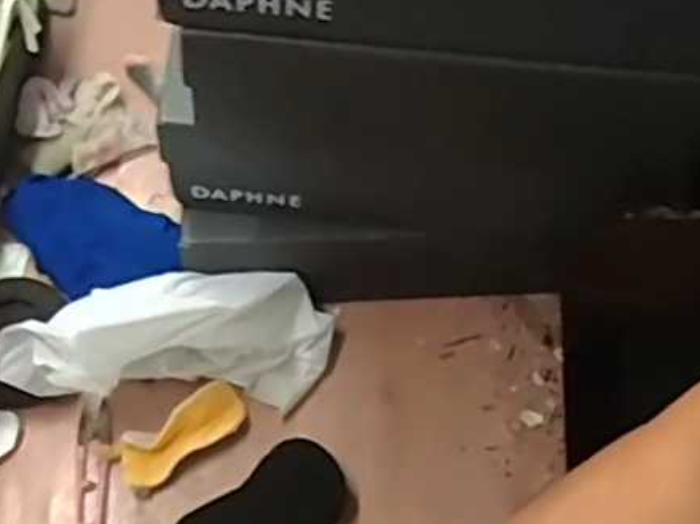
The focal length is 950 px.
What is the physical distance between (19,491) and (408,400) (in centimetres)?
28.3

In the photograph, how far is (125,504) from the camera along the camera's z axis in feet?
2.108

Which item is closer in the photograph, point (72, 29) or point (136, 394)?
point (136, 394)

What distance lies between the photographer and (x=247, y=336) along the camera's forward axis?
0.684 metres

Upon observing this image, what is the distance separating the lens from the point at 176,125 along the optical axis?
57.7cm

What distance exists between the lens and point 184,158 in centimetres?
60.3

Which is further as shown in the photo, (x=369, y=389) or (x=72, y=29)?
(x=72, y=29)

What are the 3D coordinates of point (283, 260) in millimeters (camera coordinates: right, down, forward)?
(-47, -1, 671)

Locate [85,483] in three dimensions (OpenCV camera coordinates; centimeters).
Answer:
(-18.5, 15.5, 64.9)

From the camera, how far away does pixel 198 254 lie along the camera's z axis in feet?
2.141

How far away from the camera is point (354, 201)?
0.635m

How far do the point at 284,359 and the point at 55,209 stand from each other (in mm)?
211

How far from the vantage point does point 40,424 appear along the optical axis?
67.1 cm

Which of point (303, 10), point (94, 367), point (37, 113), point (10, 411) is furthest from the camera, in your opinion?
point (37, 113)

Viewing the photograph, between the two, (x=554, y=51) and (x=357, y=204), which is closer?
(x=554, y=51)

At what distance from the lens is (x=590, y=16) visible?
46.8 cm

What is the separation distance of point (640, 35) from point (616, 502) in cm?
22.8

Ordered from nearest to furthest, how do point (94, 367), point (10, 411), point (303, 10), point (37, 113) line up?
1. point (303, 10)
2. point (94, 367)
3. point (10, 411)
4. point (37, 113)

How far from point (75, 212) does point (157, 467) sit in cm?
20.9

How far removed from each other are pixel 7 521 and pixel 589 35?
485 millimetres

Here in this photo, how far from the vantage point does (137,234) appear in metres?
0.726

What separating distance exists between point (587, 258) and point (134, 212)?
1.930 feet

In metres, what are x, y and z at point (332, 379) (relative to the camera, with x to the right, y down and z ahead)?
(-0.013, 0.087, 0.691)
